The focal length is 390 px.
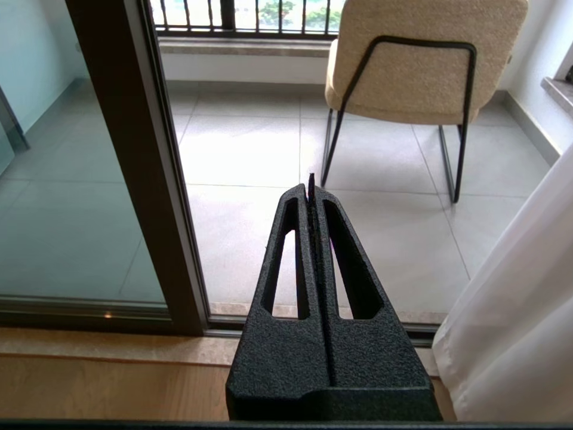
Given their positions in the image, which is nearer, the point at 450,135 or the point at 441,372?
the point at 441,372

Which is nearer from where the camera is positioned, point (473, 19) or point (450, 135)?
point (473, 19)

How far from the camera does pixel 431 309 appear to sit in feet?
4.227

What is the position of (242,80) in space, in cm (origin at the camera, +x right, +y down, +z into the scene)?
(-27.8, -82.6, 238.7)

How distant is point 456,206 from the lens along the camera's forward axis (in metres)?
1.652

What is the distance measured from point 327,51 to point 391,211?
1127 mm

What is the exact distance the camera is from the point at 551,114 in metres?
1.865

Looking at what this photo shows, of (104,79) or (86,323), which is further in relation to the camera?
(86,323)

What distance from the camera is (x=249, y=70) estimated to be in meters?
2.345

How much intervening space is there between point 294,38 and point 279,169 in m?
0.980

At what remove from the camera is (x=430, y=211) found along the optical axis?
1633 millimetres

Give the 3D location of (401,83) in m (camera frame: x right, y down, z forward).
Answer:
(0.397, -0.457, 1.365)

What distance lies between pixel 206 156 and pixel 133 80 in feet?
4.235

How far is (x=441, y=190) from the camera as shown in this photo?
5.670 ft

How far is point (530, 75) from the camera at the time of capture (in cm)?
203.2

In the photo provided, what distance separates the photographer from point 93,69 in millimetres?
595

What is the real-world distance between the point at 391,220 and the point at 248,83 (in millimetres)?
1342
